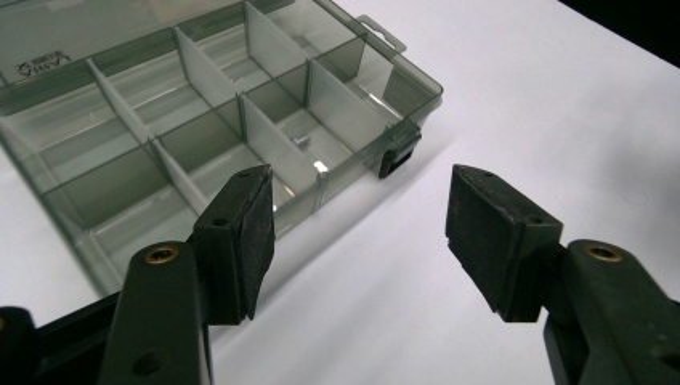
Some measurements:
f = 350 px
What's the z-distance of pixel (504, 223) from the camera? Around 77 mm
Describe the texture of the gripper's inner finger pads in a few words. Dark, rough and matte
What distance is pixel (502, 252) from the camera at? Around 78 mm
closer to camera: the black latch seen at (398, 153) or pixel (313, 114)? The black latch seen at (398, 153)
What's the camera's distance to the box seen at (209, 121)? Around 173 mm
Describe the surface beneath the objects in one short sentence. It is a plain, flat white surface.
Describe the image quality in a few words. Slightly grainy and soft
